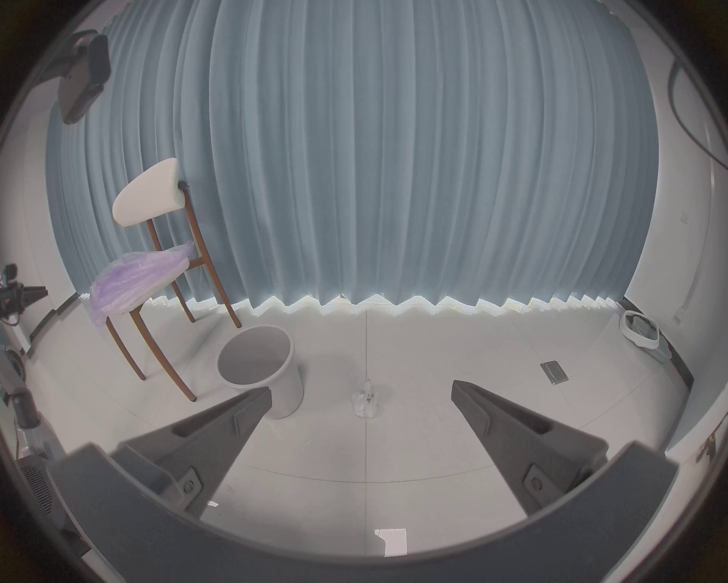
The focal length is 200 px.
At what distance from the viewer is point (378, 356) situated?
73.8 cm

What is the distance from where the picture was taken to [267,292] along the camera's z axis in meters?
1.003

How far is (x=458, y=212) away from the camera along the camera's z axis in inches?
28.42

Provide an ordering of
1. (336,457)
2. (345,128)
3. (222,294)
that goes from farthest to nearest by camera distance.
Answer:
1. (222,294)
2. (345,128)
3. (336,457)

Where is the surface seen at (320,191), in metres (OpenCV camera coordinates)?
(-0.169, -0.401, 0.722)

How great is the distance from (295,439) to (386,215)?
0.868 meters

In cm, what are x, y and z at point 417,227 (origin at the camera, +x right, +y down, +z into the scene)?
(22.9, -27.0, 78.1)

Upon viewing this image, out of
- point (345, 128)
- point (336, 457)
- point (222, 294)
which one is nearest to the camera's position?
point (336, 457)

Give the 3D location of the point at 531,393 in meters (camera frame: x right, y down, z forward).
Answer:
(0.619, 0.369, 0.530)

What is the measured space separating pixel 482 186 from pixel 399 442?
37.66 inches

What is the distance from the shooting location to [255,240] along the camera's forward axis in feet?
2.790

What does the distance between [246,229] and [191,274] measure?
1.631ft

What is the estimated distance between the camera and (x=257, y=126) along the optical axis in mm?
541

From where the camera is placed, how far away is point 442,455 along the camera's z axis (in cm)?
43.2

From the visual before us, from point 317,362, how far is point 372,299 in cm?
45.4

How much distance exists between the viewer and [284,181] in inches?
28.53

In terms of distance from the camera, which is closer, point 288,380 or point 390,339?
point 288,380

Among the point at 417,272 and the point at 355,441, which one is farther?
the point at 417,272

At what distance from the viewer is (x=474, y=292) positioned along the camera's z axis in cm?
92.4

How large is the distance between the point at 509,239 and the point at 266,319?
123.2cm

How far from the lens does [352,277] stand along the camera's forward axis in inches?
35.33

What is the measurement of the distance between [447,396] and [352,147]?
925 mm

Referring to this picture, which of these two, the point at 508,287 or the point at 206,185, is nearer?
the point at 206,185
